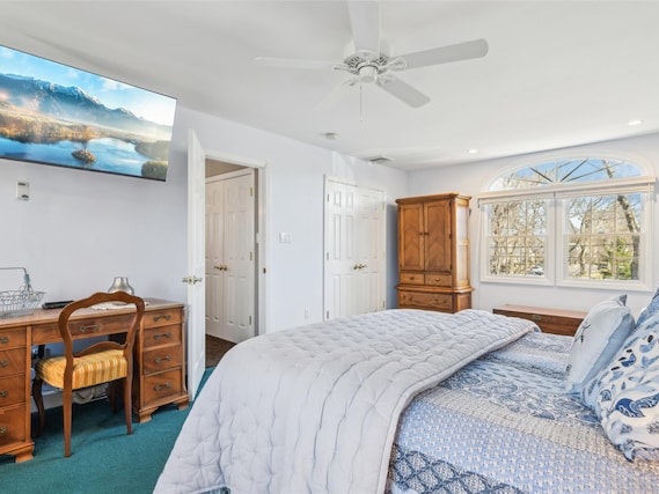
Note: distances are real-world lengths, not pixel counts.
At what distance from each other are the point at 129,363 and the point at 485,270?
464cm

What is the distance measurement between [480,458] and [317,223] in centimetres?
383

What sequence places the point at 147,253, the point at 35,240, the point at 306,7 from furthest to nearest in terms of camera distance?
the point at 147,253 > the point at 35,240 > the point at 306,7

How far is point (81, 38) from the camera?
229 centimetres

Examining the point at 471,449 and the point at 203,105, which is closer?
the point at 471,449

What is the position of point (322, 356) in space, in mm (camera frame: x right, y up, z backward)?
(-28, -449, -1515)

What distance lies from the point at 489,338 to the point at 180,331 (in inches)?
86.4

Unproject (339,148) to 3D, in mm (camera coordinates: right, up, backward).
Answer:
(134, 1267, -4777)

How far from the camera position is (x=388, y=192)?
19.1 feet

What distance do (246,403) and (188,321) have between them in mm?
1570

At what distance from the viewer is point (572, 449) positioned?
95 cm

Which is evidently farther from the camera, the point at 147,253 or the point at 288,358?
the point at 147,253

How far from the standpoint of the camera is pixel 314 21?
2.08 metres

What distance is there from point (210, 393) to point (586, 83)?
11.2 ft

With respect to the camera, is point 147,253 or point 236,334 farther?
point 236,334

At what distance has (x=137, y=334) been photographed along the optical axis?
2.63 metres

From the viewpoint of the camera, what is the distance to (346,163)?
16.8ft

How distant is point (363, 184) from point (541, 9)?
11.3 feet

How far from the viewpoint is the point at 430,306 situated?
517cm

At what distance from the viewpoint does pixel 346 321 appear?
2251mm

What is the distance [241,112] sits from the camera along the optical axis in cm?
353

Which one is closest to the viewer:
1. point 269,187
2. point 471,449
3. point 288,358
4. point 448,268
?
point 471,449

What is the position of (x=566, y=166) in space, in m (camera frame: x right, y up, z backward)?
(3.05, 1.04, -4.76)
